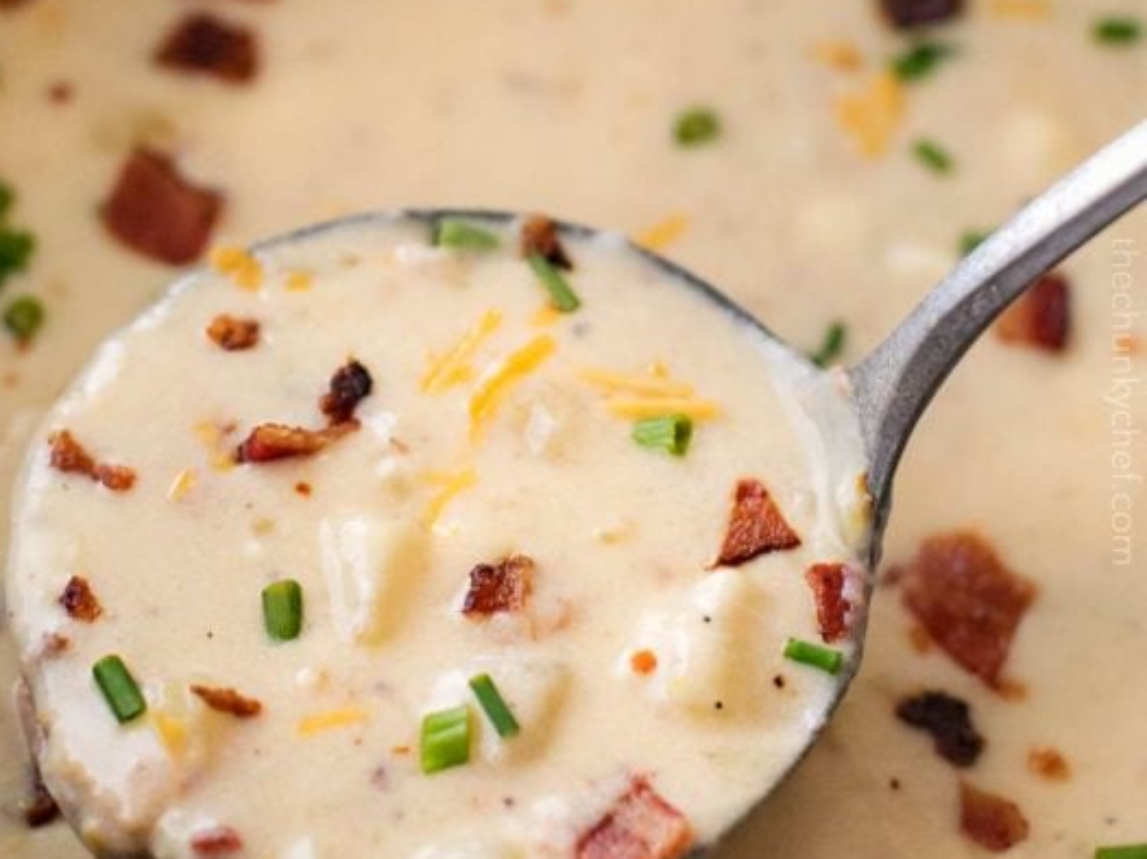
Range to the bacon bit at (967, 600)?
A. 41.4 centimeters B. 26.3 centimeters
A

how long is the bacon bit at (967, 600)
A. 1.8 centimeters B. 3.9 centimeters C. 8.3 centimeters
A

